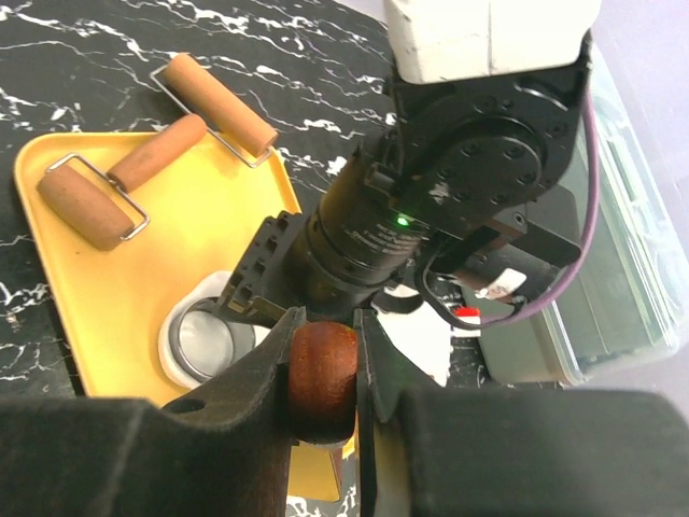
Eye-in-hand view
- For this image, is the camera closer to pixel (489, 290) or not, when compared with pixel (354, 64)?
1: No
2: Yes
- 2
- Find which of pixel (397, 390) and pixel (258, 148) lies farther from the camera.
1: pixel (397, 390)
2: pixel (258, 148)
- 2
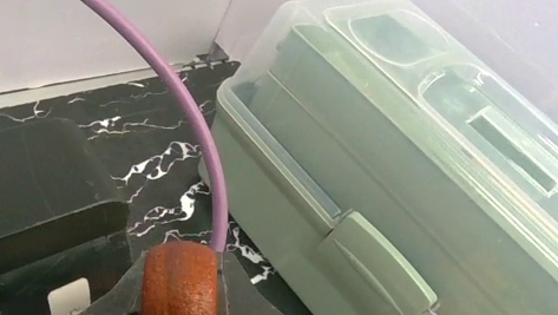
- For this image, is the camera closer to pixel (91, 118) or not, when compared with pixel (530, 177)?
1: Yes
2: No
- 2
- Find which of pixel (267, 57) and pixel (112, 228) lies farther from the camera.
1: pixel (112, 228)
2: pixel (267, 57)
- 2
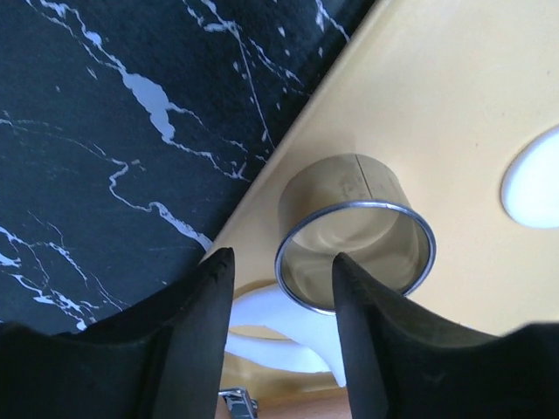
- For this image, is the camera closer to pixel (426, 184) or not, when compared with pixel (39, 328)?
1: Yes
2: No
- 1
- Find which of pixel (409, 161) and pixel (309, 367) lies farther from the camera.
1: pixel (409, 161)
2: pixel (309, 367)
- 2
